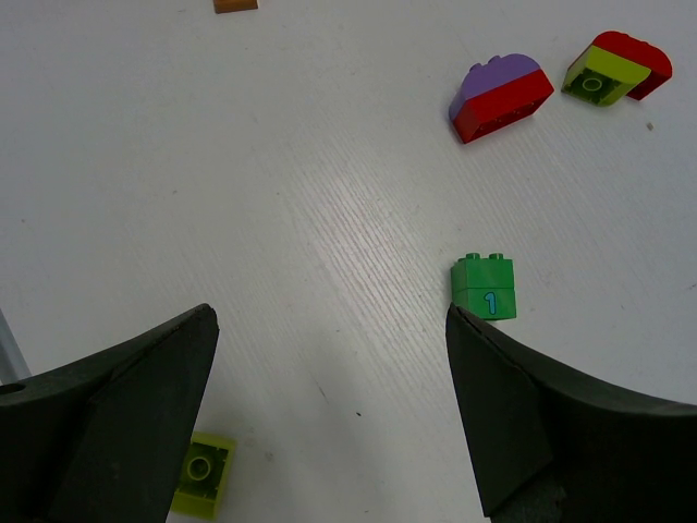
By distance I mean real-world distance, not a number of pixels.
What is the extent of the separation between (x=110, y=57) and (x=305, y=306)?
23.5cm

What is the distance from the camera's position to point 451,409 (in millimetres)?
287

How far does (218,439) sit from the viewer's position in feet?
0.845

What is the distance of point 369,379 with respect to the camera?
0.287m

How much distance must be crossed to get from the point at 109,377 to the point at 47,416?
0.019m

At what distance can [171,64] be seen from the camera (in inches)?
12.40

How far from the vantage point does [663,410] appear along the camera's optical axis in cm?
6.2

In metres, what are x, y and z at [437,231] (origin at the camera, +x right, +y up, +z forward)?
(0.064, 0.026, 0.308)

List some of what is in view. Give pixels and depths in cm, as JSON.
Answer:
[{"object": "green cube", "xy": [485, 287], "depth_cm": 27.2}, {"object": "lime-green block", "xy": [202, 475], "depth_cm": 25.1}]

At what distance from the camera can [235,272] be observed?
0.961 feet

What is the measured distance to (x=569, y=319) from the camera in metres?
0.304

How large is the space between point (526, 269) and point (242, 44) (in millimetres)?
271

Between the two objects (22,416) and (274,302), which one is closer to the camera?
(22,416)

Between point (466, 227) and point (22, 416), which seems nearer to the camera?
point (22, 416)

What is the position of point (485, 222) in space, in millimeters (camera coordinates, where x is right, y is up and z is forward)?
(100, 33, 312)

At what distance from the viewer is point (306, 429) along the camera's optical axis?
0.279 meters

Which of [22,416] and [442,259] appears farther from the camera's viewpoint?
[442,259]

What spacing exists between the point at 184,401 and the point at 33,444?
5.9 centimetres
